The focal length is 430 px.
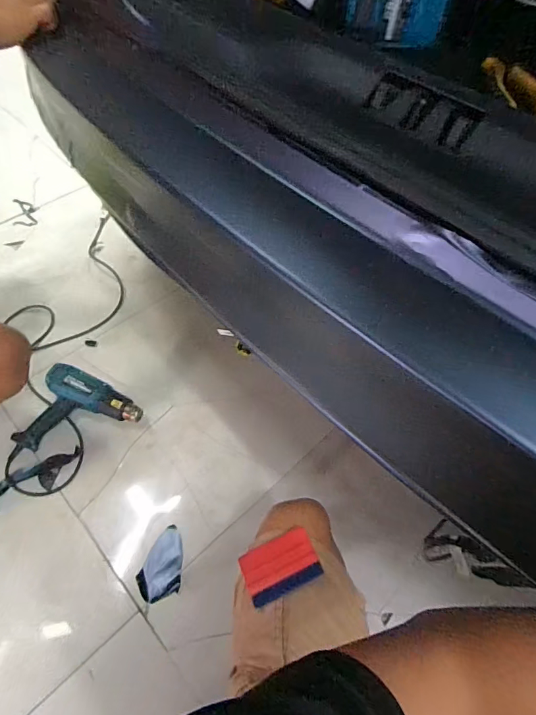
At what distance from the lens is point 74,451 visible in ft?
3.12

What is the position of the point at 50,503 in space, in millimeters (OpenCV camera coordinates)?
(-452, 303, 886)

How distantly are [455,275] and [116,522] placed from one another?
817 mm

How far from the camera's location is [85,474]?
3.046 ft

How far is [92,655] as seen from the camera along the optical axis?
75.8cm

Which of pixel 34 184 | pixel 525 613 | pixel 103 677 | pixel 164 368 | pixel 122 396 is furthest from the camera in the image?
pixel 34 184

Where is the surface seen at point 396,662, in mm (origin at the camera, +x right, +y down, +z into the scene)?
(78, 185, 259)

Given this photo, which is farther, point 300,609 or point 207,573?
point 207,573

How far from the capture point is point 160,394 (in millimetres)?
1053

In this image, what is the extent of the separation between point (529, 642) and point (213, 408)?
0.82 m

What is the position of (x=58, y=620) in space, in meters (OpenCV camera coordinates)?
(-0.384, 0.482, 0.782)

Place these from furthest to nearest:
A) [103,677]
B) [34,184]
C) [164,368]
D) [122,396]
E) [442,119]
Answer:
[34,184] → [164,368] → [122,396] → [103,677] → [442,119]

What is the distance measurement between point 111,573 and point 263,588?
42.2 cm

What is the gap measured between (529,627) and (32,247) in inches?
56.81

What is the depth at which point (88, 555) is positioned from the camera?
837 mm

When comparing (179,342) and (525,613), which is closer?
(525,613)

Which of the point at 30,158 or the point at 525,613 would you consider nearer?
the point at 525,613

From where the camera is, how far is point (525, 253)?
294mm

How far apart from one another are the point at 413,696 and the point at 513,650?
70 mm

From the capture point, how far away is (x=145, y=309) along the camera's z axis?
1.18 metres

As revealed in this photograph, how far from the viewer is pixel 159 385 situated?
3.507 feet

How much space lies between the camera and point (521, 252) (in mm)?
296

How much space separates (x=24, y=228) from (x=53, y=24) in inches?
36.80
